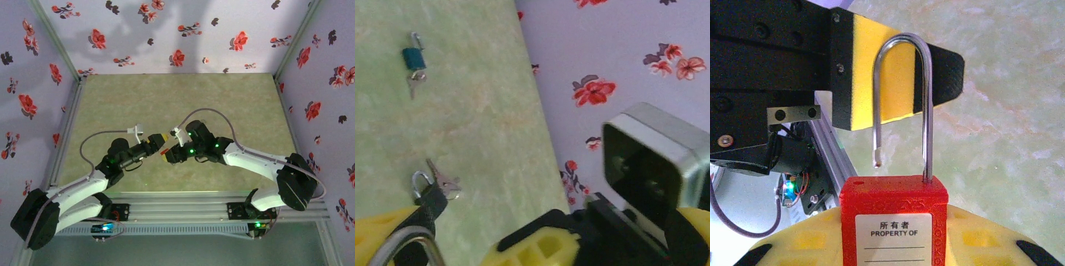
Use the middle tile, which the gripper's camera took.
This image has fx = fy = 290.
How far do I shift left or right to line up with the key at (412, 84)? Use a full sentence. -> The left/right displacement of the key at (412, 84) relative to the tool tip is 163 millimetres left.
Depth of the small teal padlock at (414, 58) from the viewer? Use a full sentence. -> The depth of the small teal padlock at (414, 58) is 337 millimetres.
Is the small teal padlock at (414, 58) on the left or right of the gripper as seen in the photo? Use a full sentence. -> From the hand's current position, the small teal padlock at (414, 58) is to the left.
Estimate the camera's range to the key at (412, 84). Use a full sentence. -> Seen from the camera, the key at (412, 84) lies at a depth of 336 millimetres.
